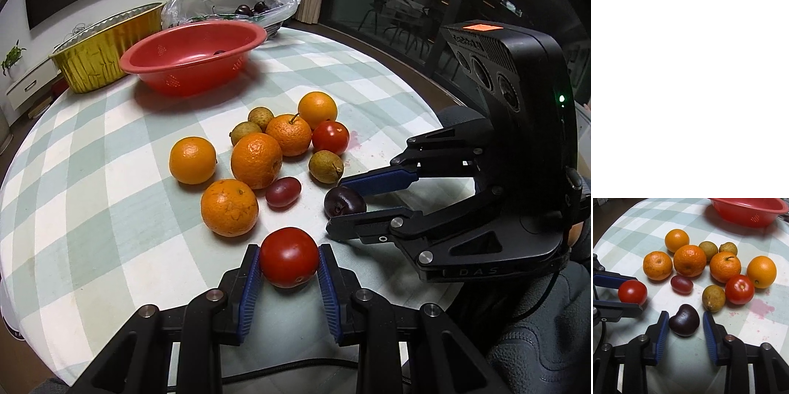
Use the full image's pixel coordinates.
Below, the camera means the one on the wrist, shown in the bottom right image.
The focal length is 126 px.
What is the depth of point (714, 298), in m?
0.116
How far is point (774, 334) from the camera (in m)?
0.103
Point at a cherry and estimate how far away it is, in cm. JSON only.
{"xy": [684, 323], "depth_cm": 10.8}
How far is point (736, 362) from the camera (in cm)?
5.5
